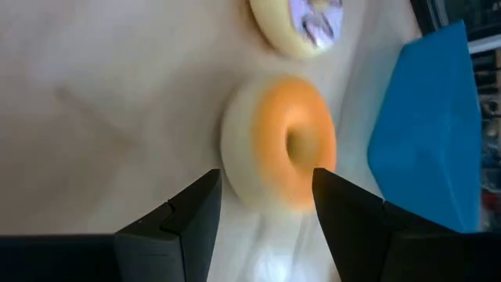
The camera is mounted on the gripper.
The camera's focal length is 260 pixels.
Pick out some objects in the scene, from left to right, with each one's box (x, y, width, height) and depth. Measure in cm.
orange and white donut: [221, 75, 115, 137]; 12.7 cm
blue box: [368, 22, 113, 210]; 22.2 cm

